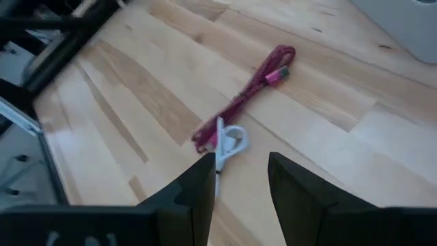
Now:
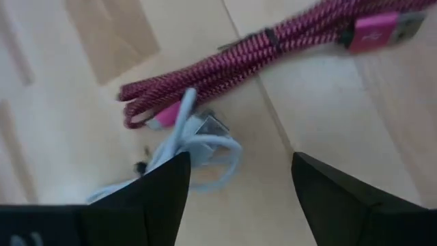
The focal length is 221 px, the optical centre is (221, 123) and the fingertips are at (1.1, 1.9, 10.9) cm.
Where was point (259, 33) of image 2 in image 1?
[237, 95]
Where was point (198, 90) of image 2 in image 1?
[223, 118]
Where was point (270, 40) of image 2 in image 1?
[241, 95]
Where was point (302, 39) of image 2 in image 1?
[252, 90]
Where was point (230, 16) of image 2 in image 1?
[221, 93]
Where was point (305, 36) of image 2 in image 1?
[253, 88]
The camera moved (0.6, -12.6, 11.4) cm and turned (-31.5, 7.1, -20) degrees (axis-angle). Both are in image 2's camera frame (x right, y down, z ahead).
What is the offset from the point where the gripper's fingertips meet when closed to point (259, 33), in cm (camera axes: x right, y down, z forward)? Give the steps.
Match in image 1: (237, 95)
Lens distortion: small
With the camera's turn undone = (237, 95) rotated by (31.5, -7.1, 20) degrees = (246, -46)
Parallax in y = -46 − 33 = -79 px
Pixels from centre = -46 − 123 = -169 px
Depth = (focal length × move down − pixels from centre × move ahead) / parallax = (221 × (-12.6) − (-169) × 11.4) / (-79) = (-2784.6 − (-1926.6)) / (-79) = -858 / (-79) = 10.9 cm
Right of the camera = (x − centre x) × depth / focal length = (259 − 221) × 10.9 / 221 = 1.9 cm
Down from the camera = (y − centre y) × depth / focal length = (33 − 123) × 10.9 / 221 = -4.4 cm
Offset = (right, down, depth) − fingertips = (1.9, -4.4, 10.9) − (1.1, 1.9, 10.9) = (0.8, -6.3, 0.0) cm
Would closing now pinch that exact spot? no
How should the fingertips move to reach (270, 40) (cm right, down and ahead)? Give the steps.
Match in image 1: (241, 95)
Lens distortion: small
With the camera's turn undone = (241, 95) rotated by (31.5, -7.1, 20) degrees = (250, -44)
Parallax in y = -44 − 40 = -84 px
Pixels from centre = -44 − 123 = -167 px
Depth = (focal length × move down − pixels from centre × move ahead) / parallax = (221 × (-12.6) − (-167) × 11.4) / (-84) = (-2784.6 − (-1903.8)) / (-84) = -880.8 / (-84) = 10.5 cm
Right of the camera = (x − centre x) × depth / focal length = (270 − 221) × 10.5 / 221 = 2.3 cm
Down from the camera = (y − centre y) × depth / focal length = (40 − 123) × 10.5 / 221 = -3.9 cm
Offset = (right, down, depth) − fingertips = (2.3, -3.9, 10.5) − (1.1, 1.9, 10.9) = (1.2, -5.8, -0.4) cm
Would closing now pinch that exact spot? no
